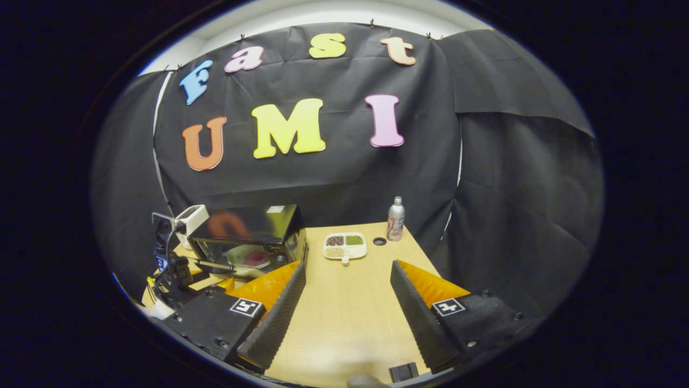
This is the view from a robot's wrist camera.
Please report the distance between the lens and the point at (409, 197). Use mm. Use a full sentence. From where the picture was taken, the point at (409, 197) is about 826 mm away.
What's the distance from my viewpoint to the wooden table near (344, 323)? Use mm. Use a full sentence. The z-distance from the camera to the wooden table near (344, 323) is 312 mm.
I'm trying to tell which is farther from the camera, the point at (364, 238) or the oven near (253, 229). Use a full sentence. Of the point at (364, 238) and the oven near (253, 229), the more remote from the camera is the point at (364, 238).
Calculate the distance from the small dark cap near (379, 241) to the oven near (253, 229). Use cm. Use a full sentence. Measured point to point, the small dark cap near (379, 241) and the oven near (253, 229) are 46.3 cm apart.
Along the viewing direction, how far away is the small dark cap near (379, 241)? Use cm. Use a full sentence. The small dark cap near (379, 241) has a depth from the camera of 65.3 cm.
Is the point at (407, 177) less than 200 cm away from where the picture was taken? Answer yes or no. Yes
